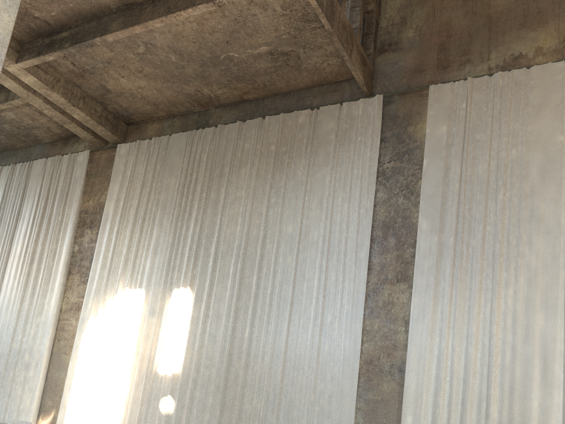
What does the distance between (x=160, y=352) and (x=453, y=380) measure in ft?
21.7

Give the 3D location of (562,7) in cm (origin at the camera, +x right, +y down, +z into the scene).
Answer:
(536, -386, 1184)

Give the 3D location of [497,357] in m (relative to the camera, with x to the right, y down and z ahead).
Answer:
(3.63, 2.45, 9.48)

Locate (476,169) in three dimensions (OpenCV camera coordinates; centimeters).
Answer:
(365, -77, 1112)

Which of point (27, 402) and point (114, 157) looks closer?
point (27, 402)

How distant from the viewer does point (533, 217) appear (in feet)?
33.5

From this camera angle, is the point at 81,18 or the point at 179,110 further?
the point at 179,110

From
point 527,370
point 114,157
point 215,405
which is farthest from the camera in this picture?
point 114,157

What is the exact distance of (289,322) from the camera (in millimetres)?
11556

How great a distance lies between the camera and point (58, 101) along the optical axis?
15.0 m

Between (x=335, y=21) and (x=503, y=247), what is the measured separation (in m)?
5.24

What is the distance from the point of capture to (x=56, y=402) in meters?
13.9

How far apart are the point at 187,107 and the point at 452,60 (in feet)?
21.9

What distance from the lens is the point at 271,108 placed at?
14.4 m

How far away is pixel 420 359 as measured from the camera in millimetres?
10060

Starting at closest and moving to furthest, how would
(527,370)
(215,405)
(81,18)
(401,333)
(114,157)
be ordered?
(527,370) → (401,333) → (215,405) → (81,18) → (114,157)

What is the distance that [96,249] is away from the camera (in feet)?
49.7

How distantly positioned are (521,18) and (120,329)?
11015 millimetres

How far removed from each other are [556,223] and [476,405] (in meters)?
3.40

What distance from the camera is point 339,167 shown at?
12578 mm

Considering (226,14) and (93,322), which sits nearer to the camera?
(226,14)

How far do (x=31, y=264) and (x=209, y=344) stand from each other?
7.01 m

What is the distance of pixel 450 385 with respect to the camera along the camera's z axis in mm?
9638
